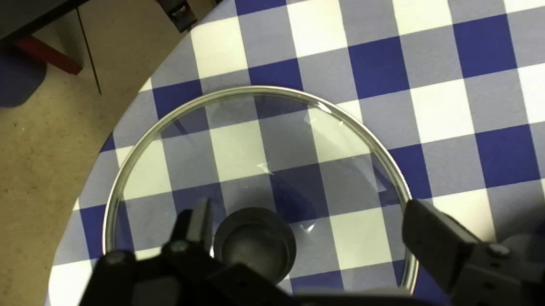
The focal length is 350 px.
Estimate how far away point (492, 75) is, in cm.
27.1
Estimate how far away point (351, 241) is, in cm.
28.1
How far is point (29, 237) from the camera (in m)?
1.050
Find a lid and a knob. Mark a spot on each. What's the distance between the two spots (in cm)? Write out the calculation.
Lid: pixel (240, 147), depth ≈ 28.6 cm
Knob: pixel (257, 237), depth ≈ 23.5 cm
Offset in the image plane ≈ 6.5 cm
Depth offset = 28.6 - 23.5 = 5.1 cm
Total distance = √(offset in the image plane² + depth offset²) = √(6.5² + 5.1²) = 8.3 cm
